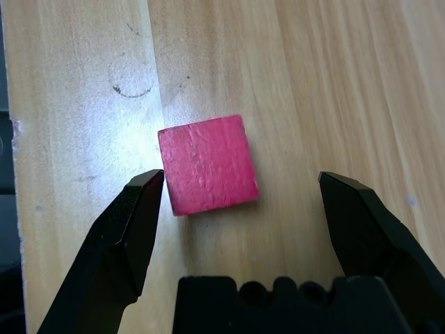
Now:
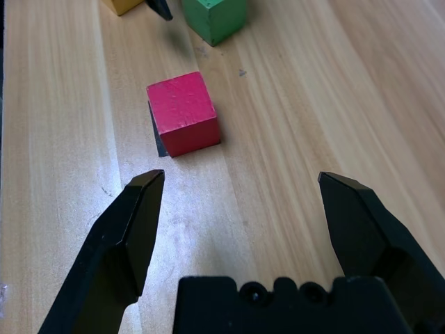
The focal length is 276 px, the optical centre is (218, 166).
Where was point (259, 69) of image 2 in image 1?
out of view
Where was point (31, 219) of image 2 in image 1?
[42, 50]
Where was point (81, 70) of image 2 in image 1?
out of view
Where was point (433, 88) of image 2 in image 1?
out of view
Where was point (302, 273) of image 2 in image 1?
[347, 136]
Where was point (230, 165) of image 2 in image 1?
[280, 11]
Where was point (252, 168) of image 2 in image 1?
[306, 18]
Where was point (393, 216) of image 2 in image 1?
on the gripper
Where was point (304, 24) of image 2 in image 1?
out of view
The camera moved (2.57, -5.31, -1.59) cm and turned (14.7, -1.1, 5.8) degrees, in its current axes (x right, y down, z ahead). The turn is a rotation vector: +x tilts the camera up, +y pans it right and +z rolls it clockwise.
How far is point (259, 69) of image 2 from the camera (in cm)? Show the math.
In image 1: out of view, so can't triangulate
Depth ≈ 23.7 cm
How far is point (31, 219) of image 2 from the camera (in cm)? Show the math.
In image 1: (42, 50)
Lens distortion: small
Corrected for the turn = (42, 50) rotated by (-14.7, 1.1, -5.8) degrees = (53, 144)
Parallax in y = 144 - 219 = -75 px
Pixels from centre = 144 - 166 = -22 px
Depth = (focal length × move down - pixels from centre × move ahead) / parallax = (276 × (-5.31) - (-22) × (-1.59)) / (-75) = (-1465.56 - 34.98) / (-75) = -1500.54 / (-75) = 20.0 cm
